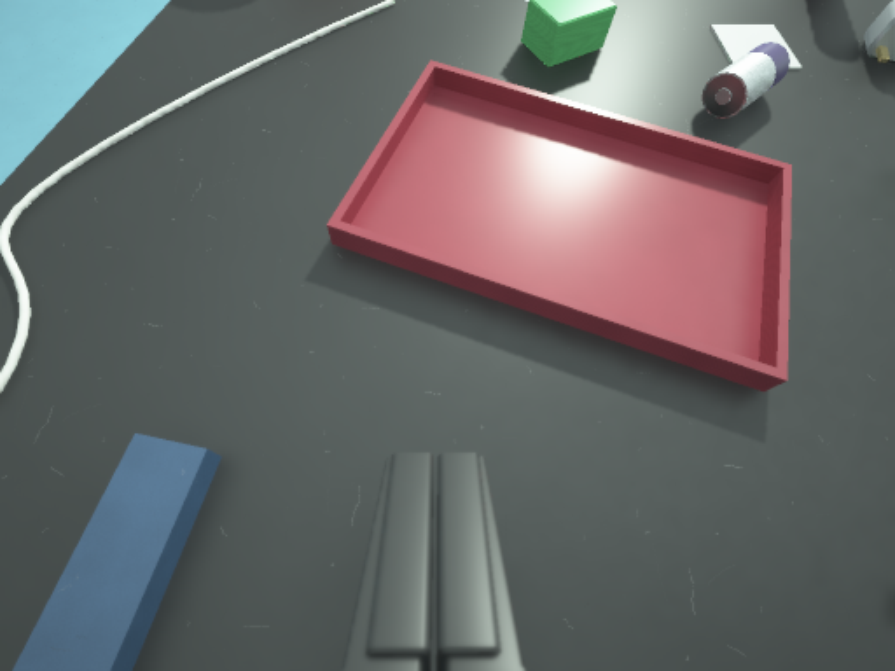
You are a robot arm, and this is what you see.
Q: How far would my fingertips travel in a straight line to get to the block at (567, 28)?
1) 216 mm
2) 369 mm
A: 2
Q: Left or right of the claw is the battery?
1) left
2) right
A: 2
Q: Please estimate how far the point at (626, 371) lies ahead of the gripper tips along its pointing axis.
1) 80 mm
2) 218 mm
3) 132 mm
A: 3
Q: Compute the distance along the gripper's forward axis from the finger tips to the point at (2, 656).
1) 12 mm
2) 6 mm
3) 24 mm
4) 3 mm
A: 3
